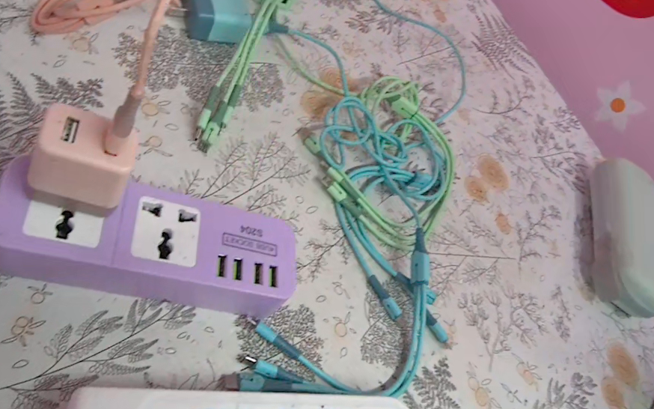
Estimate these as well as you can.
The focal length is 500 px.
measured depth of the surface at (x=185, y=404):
9.4 inches.
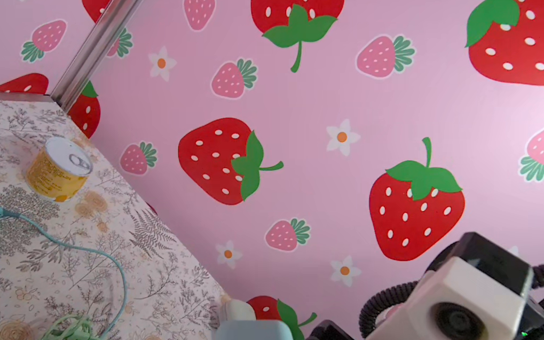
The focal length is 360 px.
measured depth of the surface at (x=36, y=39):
25.1 inches.
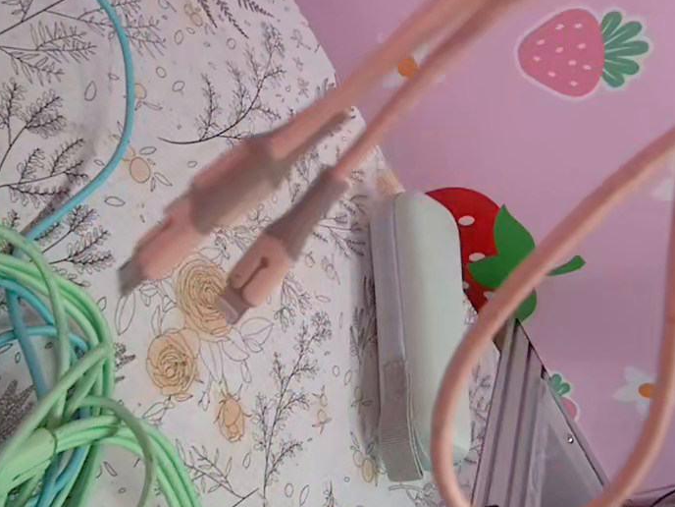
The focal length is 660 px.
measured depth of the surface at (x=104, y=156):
12.2 inches.
